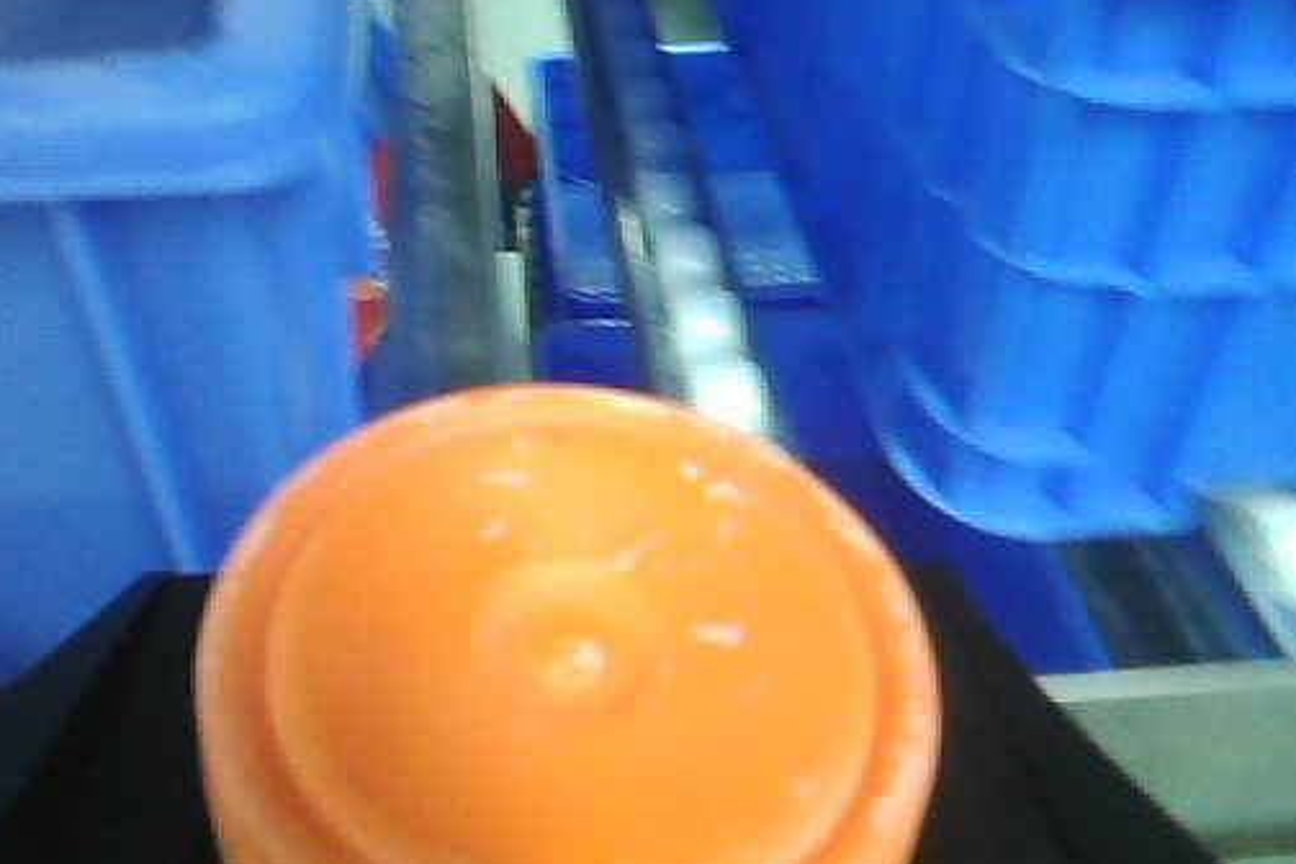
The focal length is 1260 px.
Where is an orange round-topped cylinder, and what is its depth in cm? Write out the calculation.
Location: (567, 680)
Opposite edges: (199, 673), (932, 673)
Size in the image = 932 - 199 = 733 px
Real size ≈ 4.7 cm
Distance = focal length × real size / size in the image = 1260 × 4.7 / 733 = 8.1 cm
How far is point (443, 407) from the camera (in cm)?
9.6
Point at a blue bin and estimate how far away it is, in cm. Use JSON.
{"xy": [47, 222], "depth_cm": 18.9}
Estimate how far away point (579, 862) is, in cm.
7.1
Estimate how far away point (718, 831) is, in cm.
7.3
